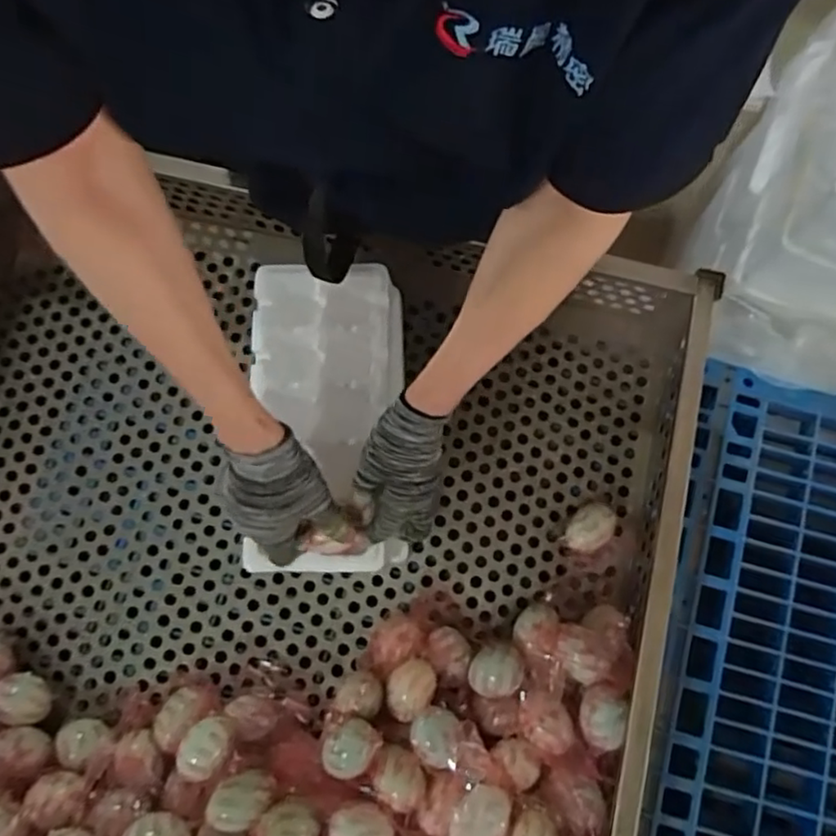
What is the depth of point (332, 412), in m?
0.601
